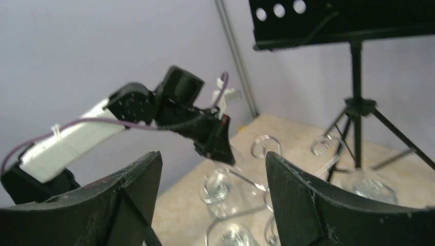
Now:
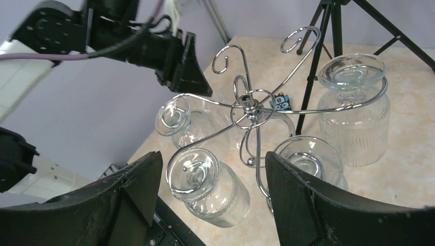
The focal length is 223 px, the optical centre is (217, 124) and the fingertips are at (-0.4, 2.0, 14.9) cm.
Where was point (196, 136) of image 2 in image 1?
[229, 209]
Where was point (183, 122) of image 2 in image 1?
[223, 195]
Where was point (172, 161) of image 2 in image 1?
[211, 229]
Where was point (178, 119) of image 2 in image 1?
[219, 191]
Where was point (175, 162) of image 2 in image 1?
[214, 230]
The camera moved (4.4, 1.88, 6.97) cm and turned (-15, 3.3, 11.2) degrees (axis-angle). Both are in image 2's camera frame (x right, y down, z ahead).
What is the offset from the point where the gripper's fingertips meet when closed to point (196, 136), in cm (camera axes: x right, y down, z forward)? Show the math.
Same point in image 1: (229, 209)
Lens distortion: small
Corrected for the turn = (229, 209) rotated by (15, -3.3, -11.2) degrees = (226, 145)
Shift in x = 226 − 196 = 30 px
Pixels from centre = 226 − 217 = 9 px
Depth = (focal length × move right − pixels from centre × move ahead) ÷ shift = (223 × 4.4 − 9 × 6.97) ÷ 30 = (981.2 − 62.73) ÷ 30 = 918.47 ÷ 30 = 30.6 cm
Right of the camera = (x − centre x) × depth ÷ focal length = (196 − 217) × 30.6 ÷ 223 = -2.9 cm
Down from the camera = (y − centre y) × depth ÷ focal length = (136 − 124) × 30.6 ÷ 223 = 1.6 cm
From the fingertips = (right, down, depth) − fingertips = (-2.9, 1.6, 30.6) − (-0.4, 2.0, 14.9) = (-2.5, -0.4, 15.7) cm
Between the fingers? no
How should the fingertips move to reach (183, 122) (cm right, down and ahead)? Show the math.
Same point in image 1: (223, 195)
Lens distortion: small
Corrected for the turn = (223, 195) rotated by (15, -3.3, -11.2) degrees = (218, 134)
Shift in x = 218 − 183 = 35 px
Pixels from centre = 218 − 217 = 1 px
Depth = (focal length × move right − pixels from centre × move ahead) ÷ shift = (223 × 4.4 − 1 × 6.97) ÷ 35 = (981.2 − 6.97) ÷ 35 = 974.23 ÷ 35 = 27.8 cm
Right of the camera = (x − centre x) × depth ÷ focal length = (183 − 217) × 27.8 ÷ 223 = -4.2 cm
Down from the camera = (y − centre y) × depth ÷ focal length = (122 − 124) × 27.8 ÷ 223 = -0.2 cm
From the fingertips = (right, down, depth) − fingertips = (-4.2, -0.2, 27.8) − (-0.4, 2.0, 14.9) = (-3.8, -2.2, 12.9) cm
Between the fingers? no
